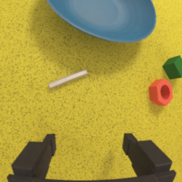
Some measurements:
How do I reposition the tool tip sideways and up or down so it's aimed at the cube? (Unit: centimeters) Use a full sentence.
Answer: To face the cube head-on, the hand should translate 14.7cm to the right and 10.3cm up.
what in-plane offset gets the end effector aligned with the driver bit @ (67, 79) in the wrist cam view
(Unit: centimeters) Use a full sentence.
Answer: Relative to where the gripper currently aims, the driver bit @ (67, 79) lies 2.7cm to the left and 7.5cm up.
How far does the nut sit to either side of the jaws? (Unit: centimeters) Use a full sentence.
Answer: The left/right gap between the gripper fingers and the nut measures 13.2cm to the right.
